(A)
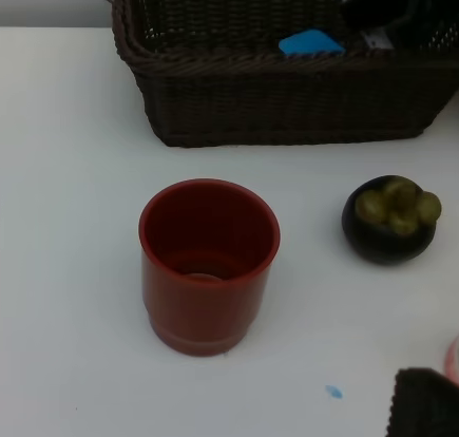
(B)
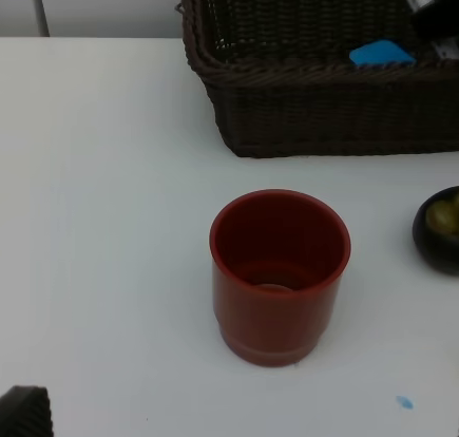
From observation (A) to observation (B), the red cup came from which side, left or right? Left.
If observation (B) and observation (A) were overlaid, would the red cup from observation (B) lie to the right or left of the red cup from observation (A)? Right.
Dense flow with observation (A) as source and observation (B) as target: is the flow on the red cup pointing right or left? Right.
